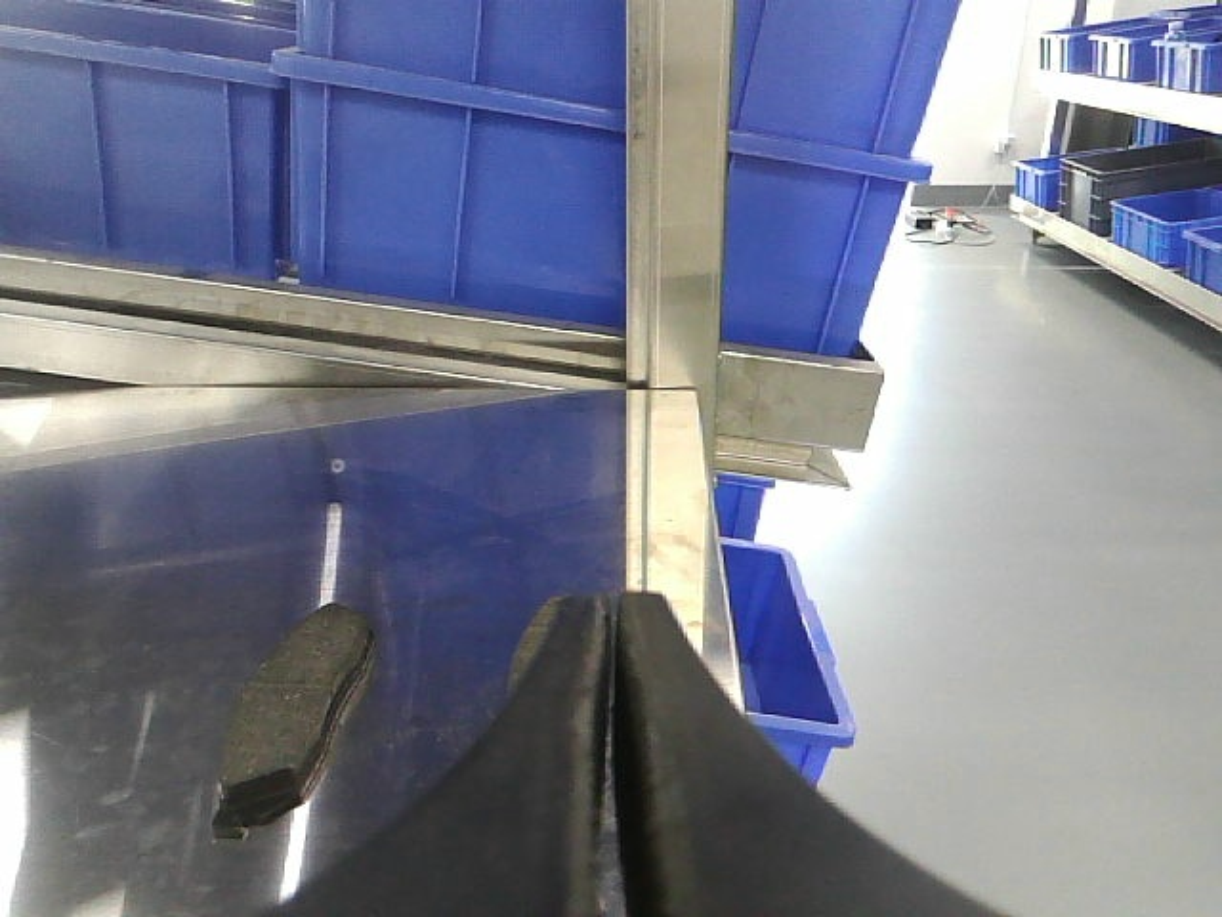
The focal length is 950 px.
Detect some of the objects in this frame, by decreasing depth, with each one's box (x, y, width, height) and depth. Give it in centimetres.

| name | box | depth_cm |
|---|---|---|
| blue plastic bin | [1111, 189, 111, 78] | 321.6 |
| blue plastic bin | [722, 539, 133, 244] | 112.9 |
| blue plastic bin | [0, 0, 292, 277] | 72.4 |
| blue plastic bin | [275, 0, 684, 355] | 68.9 |

